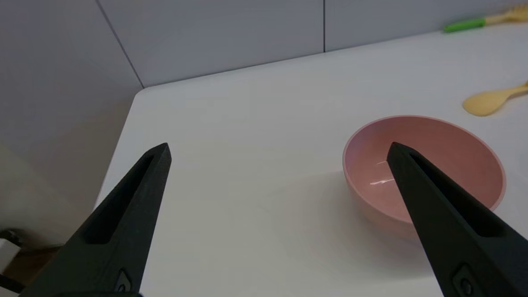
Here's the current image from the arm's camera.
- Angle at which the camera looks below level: 44 deg
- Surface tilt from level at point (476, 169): 78 deg
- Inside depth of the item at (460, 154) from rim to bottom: 70 millimetres
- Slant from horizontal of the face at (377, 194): 4 deg
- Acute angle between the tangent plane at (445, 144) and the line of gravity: 14 deg
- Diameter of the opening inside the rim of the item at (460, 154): 141 millimetres
